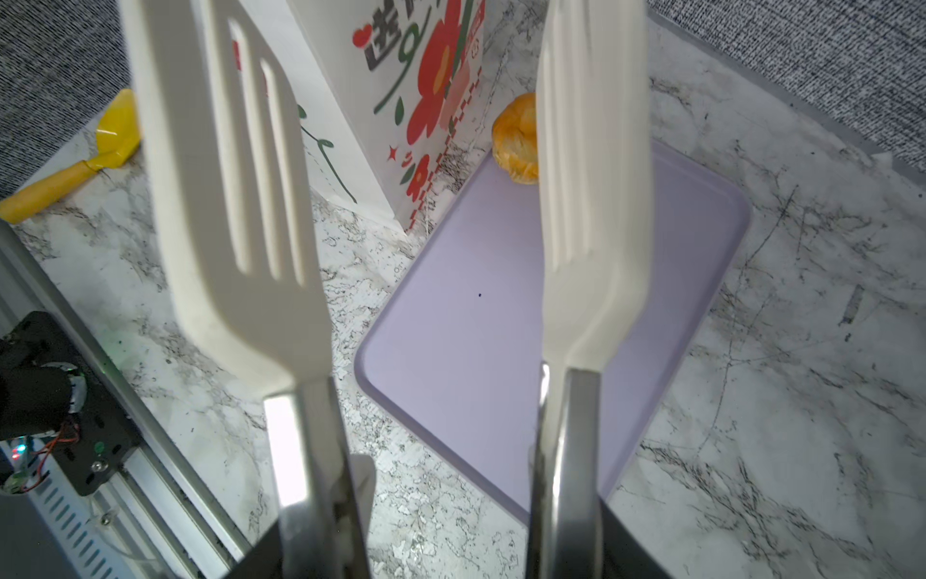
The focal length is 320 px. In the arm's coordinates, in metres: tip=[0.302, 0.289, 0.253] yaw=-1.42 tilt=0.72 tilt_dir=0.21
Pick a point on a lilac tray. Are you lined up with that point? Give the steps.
Lilac tray: at (448, 354)
Where the gripper would land if it went straight down: (464, 399)
Offset right in the image: about -0.016 m
Offset up in the image: about 0.040 m
Image right, in the arm's axes = (cos(yaw), sin(yaw)) = (cos(-1.42), sin(-1.42)) = (0.150, -0.989)
Image up, in the arm's axes = (-sin(yaw), cos(yaw)) = (0.989, 0.150)
Move = offset right * image right + offset up * image up = -0.016 * (0.150, -0.989) + 0.040 * (0.989, 0.150) = (0.037, 0.022) m
New position = tip + move = (0.302, 0.289) + (0.037, 0.022) = (0.339, 0.311) m
Length of the move = sqrt(0.037^2 + 0.022^2) = 0.043 m
Lined up (within 0.02 m)? 0.043 >= 0.02, so no
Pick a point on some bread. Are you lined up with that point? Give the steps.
Bread: at (516, 123)
Where the gripper would land if it went straight down: (464, 399)
Offset right in the image: about 0.053 m
Offset up in the image: about 0.248 m
Image right, in the arm's axes = (cos(yaw), sin(yaw)) = (cos(-1.42), sin(-1.42)) = (0.150, -0.989)
Image up, in the arm's axes = (-sin(yaw), cos(yaw)) = (0.989, 0.150)
Move = offset right * image right + offset up * image up = 0.053 * (0.150, -0.989) + 0.248 * (0.989, 0.150) = (0.253, -0.015) m
New position = tip + move = (0.302, 0.289) + (0.253, -0.015) = (0.555, 0.274) m
Length of the move = sqrt(0.253^2 + (-0.015)^2) = 0.253 m
Lined up (within 0.02 m)? 0.253 >= 0.02, so no
